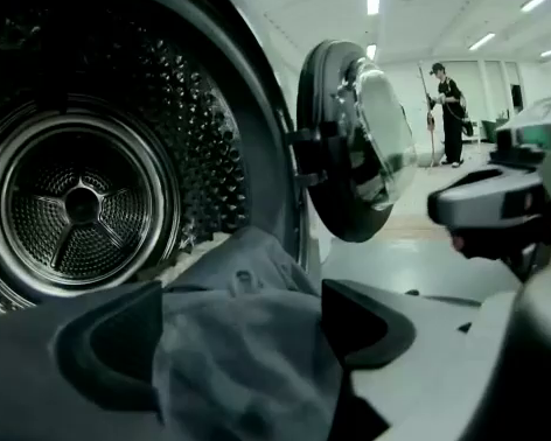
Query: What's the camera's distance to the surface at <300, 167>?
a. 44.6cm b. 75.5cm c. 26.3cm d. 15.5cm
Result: c
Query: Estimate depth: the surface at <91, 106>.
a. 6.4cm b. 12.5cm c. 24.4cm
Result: c
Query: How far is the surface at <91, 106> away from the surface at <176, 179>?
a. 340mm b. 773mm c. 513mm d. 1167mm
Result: a
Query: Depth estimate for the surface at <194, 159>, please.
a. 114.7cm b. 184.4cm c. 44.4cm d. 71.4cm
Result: c
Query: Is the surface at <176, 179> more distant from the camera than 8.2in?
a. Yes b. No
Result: a
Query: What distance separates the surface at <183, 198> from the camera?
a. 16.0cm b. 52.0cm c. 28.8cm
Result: b
